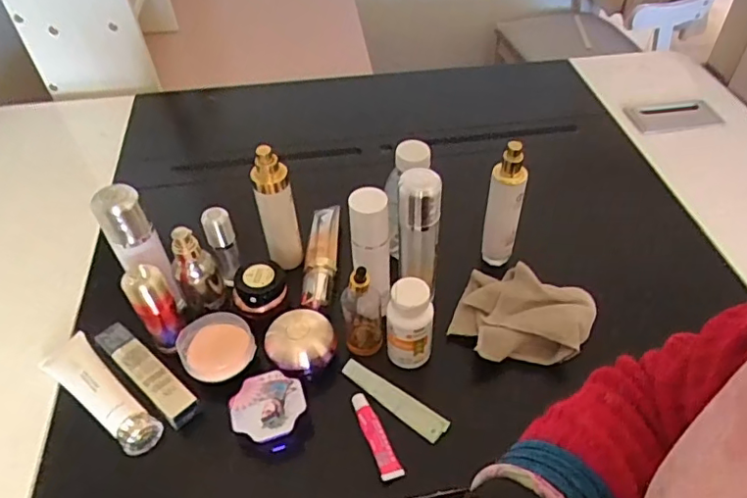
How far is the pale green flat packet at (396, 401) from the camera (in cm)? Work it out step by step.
Endpoints: (347, 362), (443, 434)
True size ≈ 13.0 cm
Size in the image = √((443 - 347)² + (434 - 362)²) = 120 px
Focal length ≈ 550 px
Depth = focal length × true size / size in the image = 550 × 13.0 / 120 = 59.6 cm
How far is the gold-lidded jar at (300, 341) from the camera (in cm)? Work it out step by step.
Endpoints: (264, 341), (336, 341)
True size ≈ 8.1 cm
Size in the image = 336 - 264 = 72 px
Depth = focal length × true size / size in the image = 550 × 8.1 / 72 = 61.9 cm
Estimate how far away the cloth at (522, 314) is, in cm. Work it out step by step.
Endpoints: (464, 289), (584, 343)
True size ≈ 15.7 cm
Size in the image = √((584 - 464)² + (343 - 289)²) = 132 px
Depth = focal length × true size / size in the image = 550 × 15.7 / 132 = 65.4 cm
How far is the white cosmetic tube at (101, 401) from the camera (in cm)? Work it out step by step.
Endpoints: (59, 346), (150, 450)
True size ≈ 14.7 cm
Size in the image = √((150 - 59)² + (450 - 346)²) = 138 px
Depth = focal length × true size / size in the image = 550 × 14.7 / 138 = 58.6 cm
